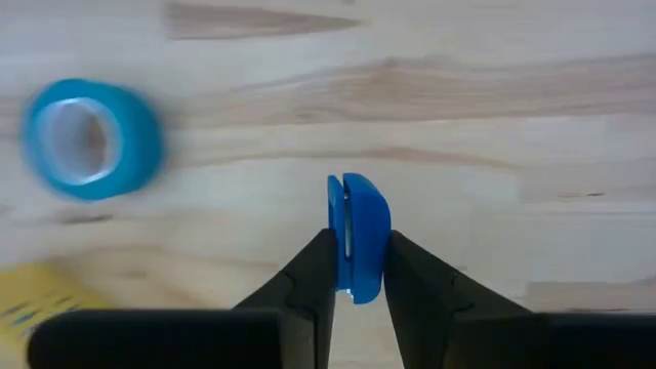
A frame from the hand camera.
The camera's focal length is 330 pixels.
What is the distance between the camera and pixel (339, 169)? Give it in cm. A rough figure will do.
Answer:
It's 18 centimetres away.
Depth to the small blue staple remover near (357, 238), please. Give it in cm. A rough figure will do.
Answer:
Roughly 9 centimetres.
Looking at this photo, what's the depth of pixel (167, 185)? Give it in cm. A rough figure will do.
Answer:
The camera is 19 centimetres from pixel (167, 185).
Pixel (304, 294) vs pixel (552, 136), which is nearer the lens?
Answer:
Pixel (304, 294), I think.
I'd like the distance from the camera to pixel (374, 162). Give it in cm. A rough figure will do.
Answer:
Pixel (374, 162) sits about 17 centimetres away.
